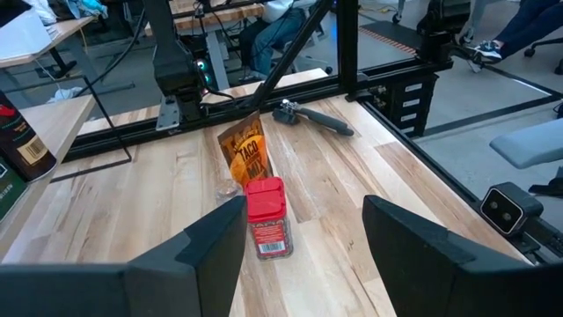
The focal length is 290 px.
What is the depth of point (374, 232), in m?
0.096
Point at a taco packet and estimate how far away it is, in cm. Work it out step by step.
Pixel: (241, 140)
Edge pixels: (226, 159), (265, 143)
Span in the image = √((265 − 226)² + (159 − 143)²) = 42 px
Physical span ≈ 5.8 cm
Distance from the camera = focal length × physical span / span in the image = 290 × 5.8 / 42 = 40.0 cm
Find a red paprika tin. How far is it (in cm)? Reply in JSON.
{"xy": [268, 223], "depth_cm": 31.4}
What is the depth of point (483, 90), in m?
2.136
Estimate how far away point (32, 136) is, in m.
0.305
